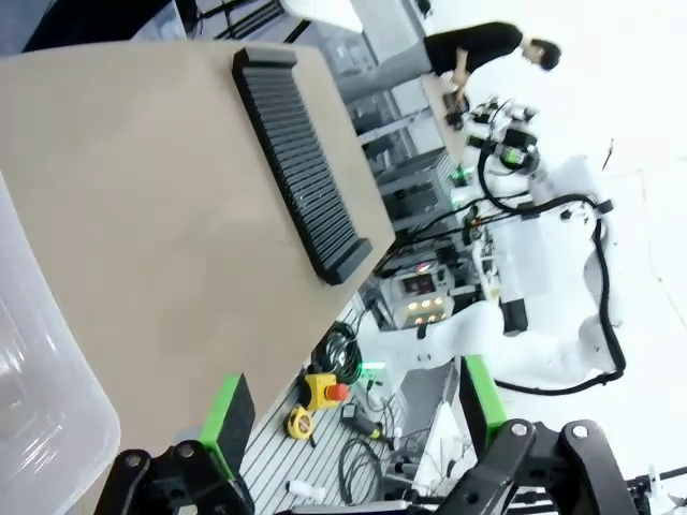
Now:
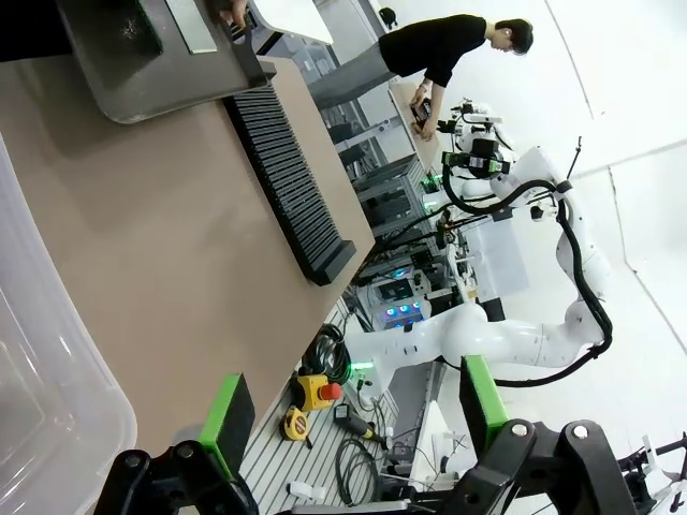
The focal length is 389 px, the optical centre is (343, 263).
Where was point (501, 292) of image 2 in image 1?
[525, 293]
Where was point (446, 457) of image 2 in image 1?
[453, 461]
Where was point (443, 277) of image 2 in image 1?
[468, 273]
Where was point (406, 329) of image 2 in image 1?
[419, 334]
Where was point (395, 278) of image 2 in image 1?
[419, 272]
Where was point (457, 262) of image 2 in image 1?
[482, 259]
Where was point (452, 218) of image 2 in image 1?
[480, 214]
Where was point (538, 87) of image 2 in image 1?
[573, 85]
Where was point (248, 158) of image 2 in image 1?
[262, 149]
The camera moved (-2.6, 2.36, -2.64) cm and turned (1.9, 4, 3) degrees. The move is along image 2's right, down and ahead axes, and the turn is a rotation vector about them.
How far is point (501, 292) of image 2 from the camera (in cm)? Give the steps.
Match in image 1: (525, 293)
Lens distortion: too large to triangulate
Depth by eye ≈ 256.2 cm
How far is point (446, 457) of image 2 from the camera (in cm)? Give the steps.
Match in image 1: (453, 461)
Lens distortion: too large to triangulate
Depth by eye ≈ 128.7 cm
